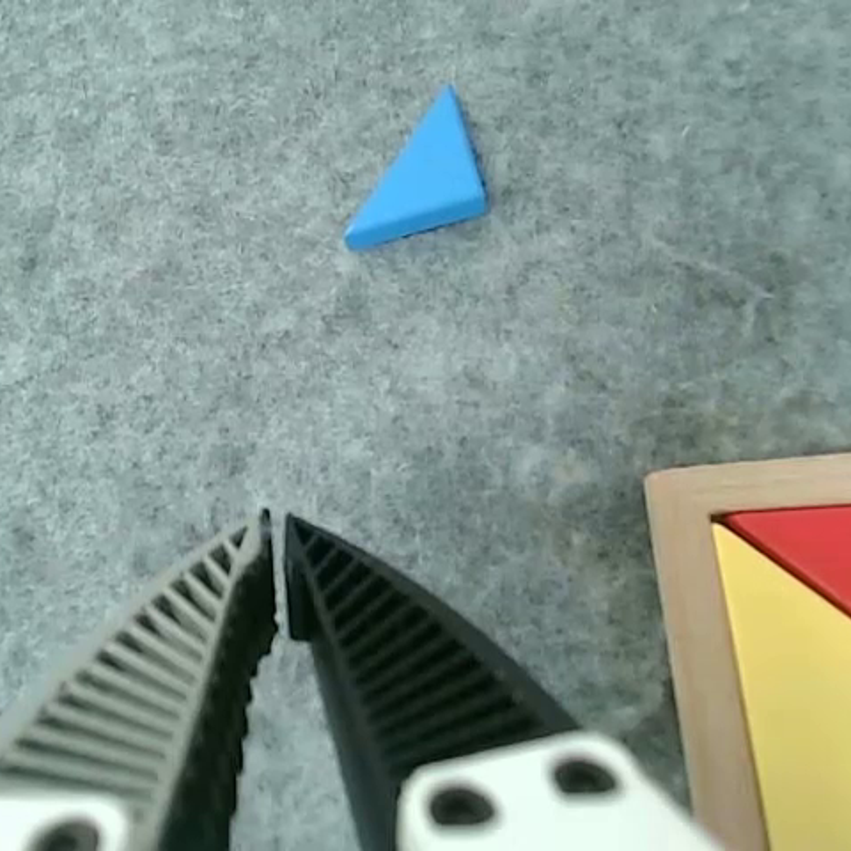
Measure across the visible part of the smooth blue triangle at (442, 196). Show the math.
True span ≈ 2.3 cm
Edge pixels: (393, 162), (472, 217)
Span in pixels = √((472 - 393)² + (217 - 162)²) = 96 px
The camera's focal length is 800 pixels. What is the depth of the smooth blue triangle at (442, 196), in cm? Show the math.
Distance from the camera = focal length · true span / span in pixels = 800 · 2.3 / 96 = 19.2 cm
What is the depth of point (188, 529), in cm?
17.8
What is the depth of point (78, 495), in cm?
18.5
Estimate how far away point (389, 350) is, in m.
0.179
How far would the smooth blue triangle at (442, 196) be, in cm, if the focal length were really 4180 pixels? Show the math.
Distance from the camera = focal length · true span / span in pixels = 4180 · 2.3 / 96 = 100.1 cm
